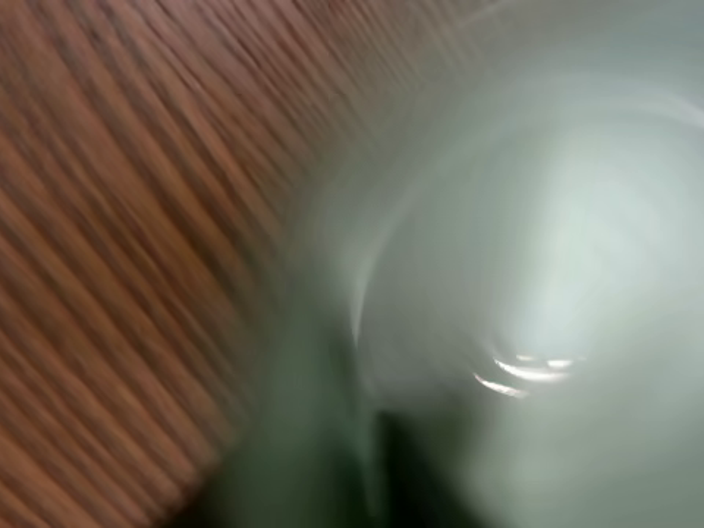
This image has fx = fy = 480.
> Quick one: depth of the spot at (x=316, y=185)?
8.8 centimeters.
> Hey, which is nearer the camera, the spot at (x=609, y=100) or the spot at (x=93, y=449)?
The spot at (x=609, y=100).
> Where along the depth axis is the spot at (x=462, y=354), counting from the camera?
9.9 centimeters.
